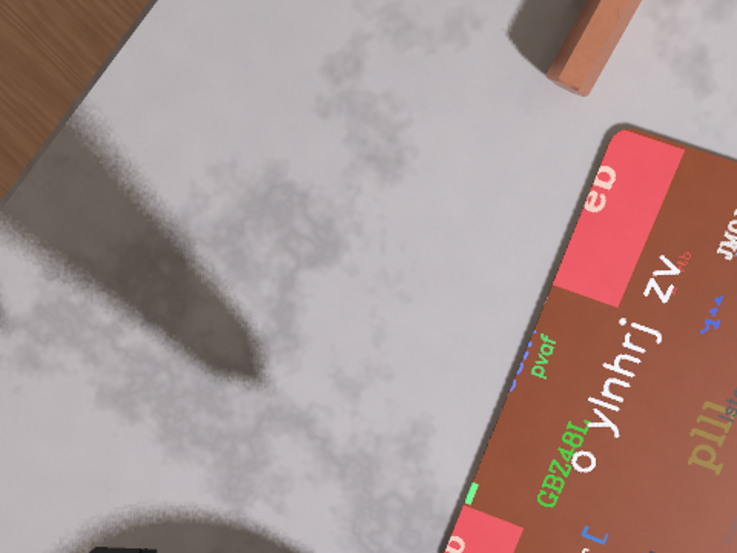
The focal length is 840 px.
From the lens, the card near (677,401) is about 14.6 cm away.
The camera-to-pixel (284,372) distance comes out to 15.6 cm.
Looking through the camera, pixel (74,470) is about 16.5 cm away.
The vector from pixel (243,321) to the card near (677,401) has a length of 7.8 cm.
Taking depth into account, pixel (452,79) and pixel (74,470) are 10.4 cm apart.
